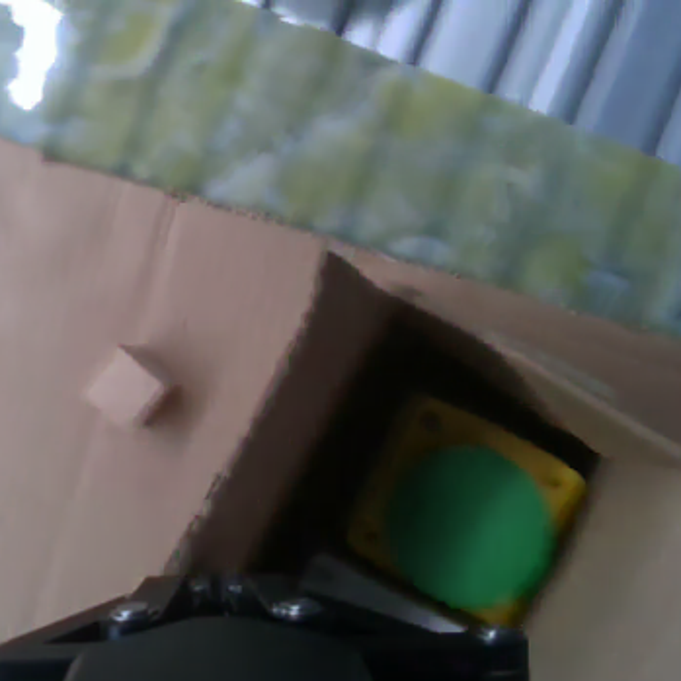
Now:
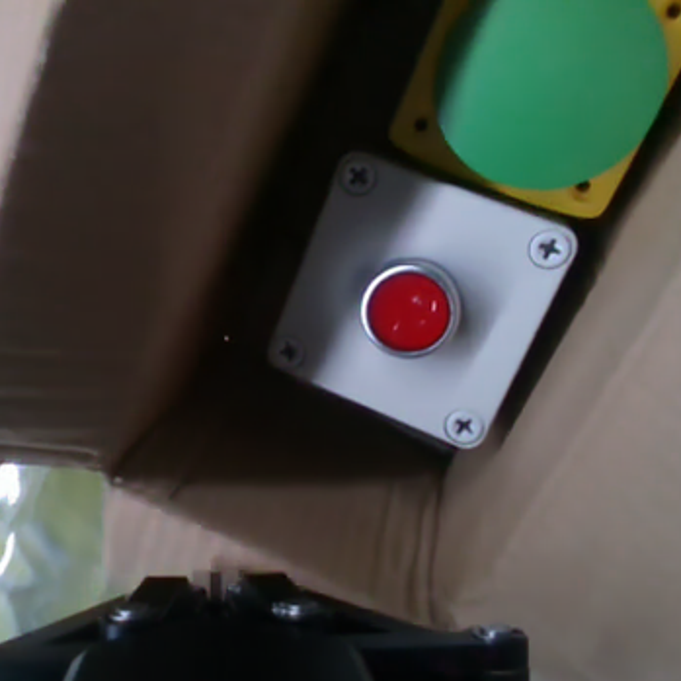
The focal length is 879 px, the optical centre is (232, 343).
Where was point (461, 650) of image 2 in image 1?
on the gripper
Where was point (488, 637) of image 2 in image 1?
on the gripper
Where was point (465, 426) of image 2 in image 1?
out of view
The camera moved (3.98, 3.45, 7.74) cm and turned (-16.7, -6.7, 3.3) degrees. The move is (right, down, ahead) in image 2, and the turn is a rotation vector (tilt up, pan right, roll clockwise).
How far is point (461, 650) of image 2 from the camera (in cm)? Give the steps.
Same point in image 1: it moves with the camera, so can't triangulate
Estimated depth ≈ 12.6 cm
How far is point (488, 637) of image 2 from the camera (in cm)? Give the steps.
Same point in image 1: it moves with the camera, so can't triangulate
Estimated depth ≈ 12.8 cm
